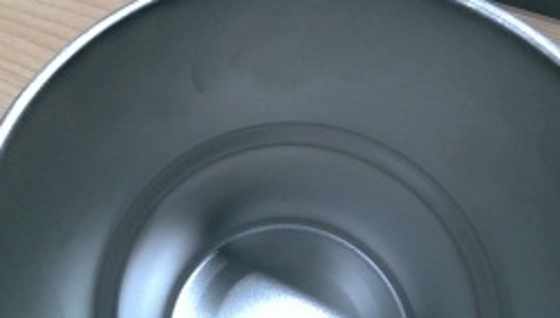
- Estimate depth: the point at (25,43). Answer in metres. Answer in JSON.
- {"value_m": 0.180}
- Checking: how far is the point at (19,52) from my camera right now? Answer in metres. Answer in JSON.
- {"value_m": 0.178}
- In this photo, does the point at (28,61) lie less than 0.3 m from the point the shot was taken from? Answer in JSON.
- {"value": true}
